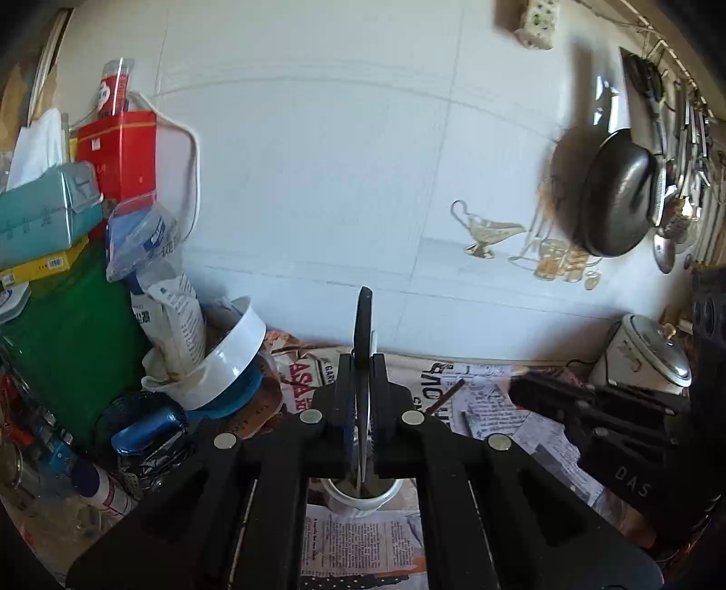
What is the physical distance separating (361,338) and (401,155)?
289 mm

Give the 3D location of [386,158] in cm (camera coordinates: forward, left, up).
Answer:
(32.9, -2.9, 17.2)

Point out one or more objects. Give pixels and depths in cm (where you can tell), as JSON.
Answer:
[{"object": "green box", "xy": [68, 336]}, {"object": "rice cooker", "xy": [654, 359]}, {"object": "knife", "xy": [364, 318]}, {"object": "red tin", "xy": [120, 150]}, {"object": "mesh basket", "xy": [106, 417]}, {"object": "white ribbed cup", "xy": [361, 497], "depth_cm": 23.5}]

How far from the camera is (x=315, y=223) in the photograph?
1.231 ft

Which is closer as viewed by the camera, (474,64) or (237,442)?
(237,442)

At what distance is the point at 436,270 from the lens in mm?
412

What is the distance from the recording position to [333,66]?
0.263 metres

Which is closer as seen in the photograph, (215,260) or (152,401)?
(152,401)

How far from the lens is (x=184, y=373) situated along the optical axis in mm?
268

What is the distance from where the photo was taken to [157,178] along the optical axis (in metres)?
0.320

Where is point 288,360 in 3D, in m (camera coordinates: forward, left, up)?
(0.450, 0.128, -0.114)

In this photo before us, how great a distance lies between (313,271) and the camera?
41.3 cm

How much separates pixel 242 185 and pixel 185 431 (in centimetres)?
34.2

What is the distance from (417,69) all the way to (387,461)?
0.386 meters

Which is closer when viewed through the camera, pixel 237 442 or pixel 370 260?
pixel 237 442

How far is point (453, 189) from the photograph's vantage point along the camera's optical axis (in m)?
0.348

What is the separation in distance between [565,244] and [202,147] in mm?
591

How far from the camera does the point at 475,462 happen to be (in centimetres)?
6.2
